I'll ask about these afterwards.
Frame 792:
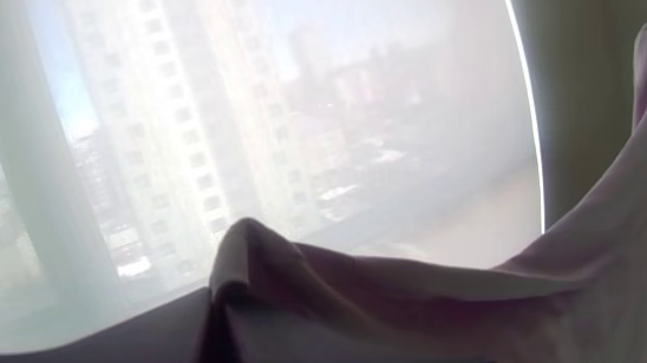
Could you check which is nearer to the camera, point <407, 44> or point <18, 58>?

point <18, 58>

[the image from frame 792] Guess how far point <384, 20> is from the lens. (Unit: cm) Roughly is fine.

about 92 cm

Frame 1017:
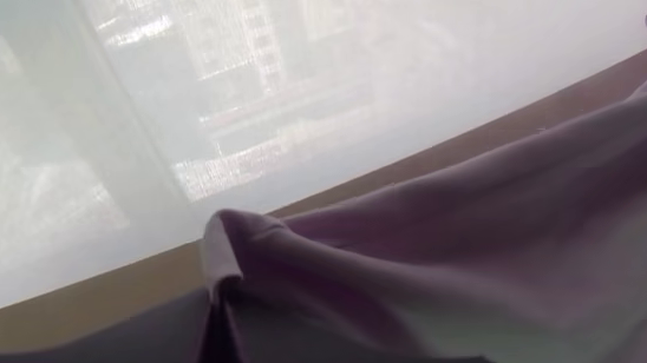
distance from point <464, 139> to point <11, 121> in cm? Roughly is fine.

about 44 cm

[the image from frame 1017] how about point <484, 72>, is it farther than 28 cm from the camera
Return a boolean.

true

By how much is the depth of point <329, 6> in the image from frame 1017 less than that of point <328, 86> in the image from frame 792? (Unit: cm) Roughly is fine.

45 cm

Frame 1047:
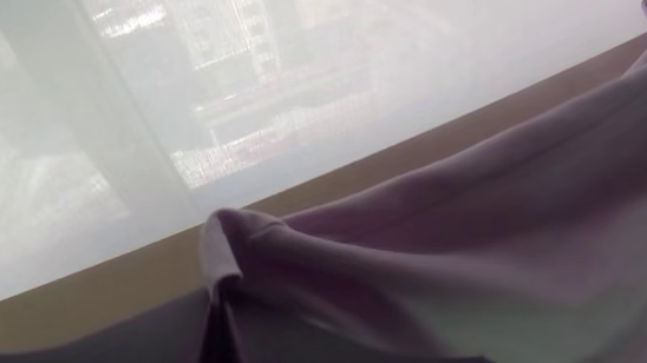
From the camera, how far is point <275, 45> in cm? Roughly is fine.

about 44 cm

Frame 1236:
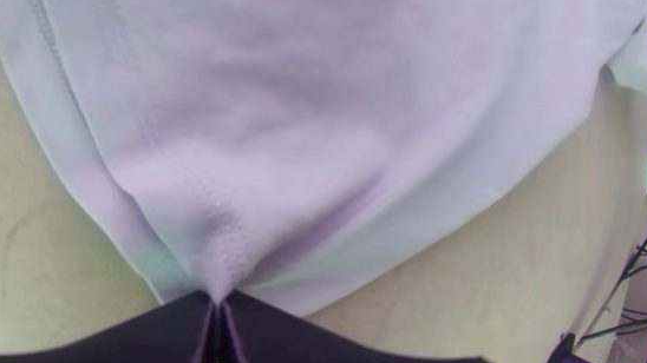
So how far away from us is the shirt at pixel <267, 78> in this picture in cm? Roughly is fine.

about 11 cm

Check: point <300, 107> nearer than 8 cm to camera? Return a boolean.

false

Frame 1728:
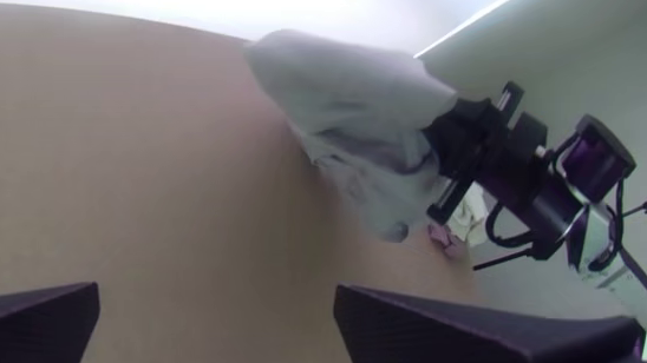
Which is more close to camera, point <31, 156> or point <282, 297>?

point <31, 156>

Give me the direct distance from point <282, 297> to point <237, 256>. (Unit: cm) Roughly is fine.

about 7 cm

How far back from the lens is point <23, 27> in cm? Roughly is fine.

about 31 cm

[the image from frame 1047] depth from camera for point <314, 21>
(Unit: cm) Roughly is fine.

about 44 cm

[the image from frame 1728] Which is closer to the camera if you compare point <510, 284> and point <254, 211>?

point <254, 211>

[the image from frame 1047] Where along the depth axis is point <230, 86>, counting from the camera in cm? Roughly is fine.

about 45 cm

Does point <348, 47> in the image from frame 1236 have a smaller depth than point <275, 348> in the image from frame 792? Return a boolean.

false

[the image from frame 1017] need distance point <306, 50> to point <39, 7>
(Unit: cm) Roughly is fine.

about 29 cm

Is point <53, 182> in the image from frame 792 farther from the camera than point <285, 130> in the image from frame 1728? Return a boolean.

true

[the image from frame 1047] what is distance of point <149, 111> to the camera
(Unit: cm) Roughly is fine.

about 42 cm

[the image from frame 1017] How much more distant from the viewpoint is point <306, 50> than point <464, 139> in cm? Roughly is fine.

about 18 cm

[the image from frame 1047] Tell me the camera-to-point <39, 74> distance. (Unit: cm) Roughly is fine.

about 33 cm

